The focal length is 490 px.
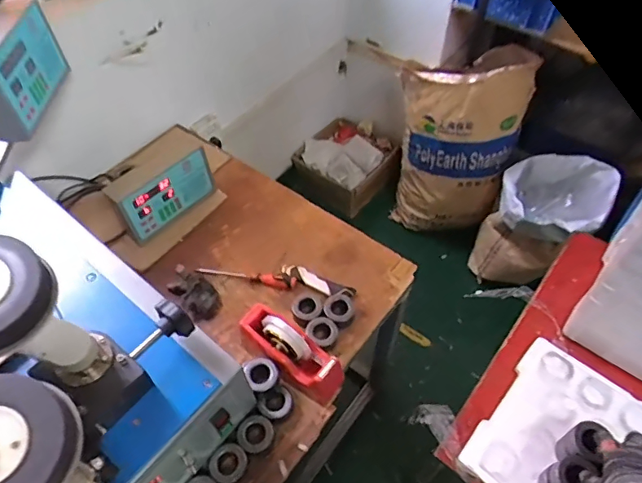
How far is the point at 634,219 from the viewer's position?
0.892 m

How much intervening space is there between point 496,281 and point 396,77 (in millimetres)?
791

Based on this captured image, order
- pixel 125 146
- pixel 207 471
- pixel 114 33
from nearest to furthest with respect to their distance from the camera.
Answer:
pixel 207 471
pixel 114 33
pixel 125 146

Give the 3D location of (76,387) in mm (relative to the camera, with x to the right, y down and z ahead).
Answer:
(-319, 190, 636)

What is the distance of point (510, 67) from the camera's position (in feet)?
4.165

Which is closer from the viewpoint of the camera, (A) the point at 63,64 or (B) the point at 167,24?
(A) the point at 63,64

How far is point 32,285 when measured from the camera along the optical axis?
54.1 cm

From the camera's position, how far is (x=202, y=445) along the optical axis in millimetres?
809

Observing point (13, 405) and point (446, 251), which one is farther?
point (446, 251)

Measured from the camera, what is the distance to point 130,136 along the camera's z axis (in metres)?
1.272

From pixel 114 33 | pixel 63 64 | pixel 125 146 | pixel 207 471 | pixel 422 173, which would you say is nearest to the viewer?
pixel 207 471

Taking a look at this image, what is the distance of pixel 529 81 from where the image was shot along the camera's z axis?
1.340m

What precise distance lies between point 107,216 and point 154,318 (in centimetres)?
42.7

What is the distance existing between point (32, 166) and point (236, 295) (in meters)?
0.628

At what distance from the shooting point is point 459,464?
76.2 cm

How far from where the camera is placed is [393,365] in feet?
5.084

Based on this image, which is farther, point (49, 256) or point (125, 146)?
point (125, 146)

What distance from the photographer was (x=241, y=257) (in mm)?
1057

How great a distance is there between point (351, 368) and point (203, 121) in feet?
2.822

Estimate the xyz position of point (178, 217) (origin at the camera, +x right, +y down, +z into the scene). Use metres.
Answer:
(-0.328, -0.055, 1.115)

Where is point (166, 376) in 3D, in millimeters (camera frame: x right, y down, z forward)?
(-227, 198, 715)

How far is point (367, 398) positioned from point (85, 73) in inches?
45.92

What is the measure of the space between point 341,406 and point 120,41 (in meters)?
1.207
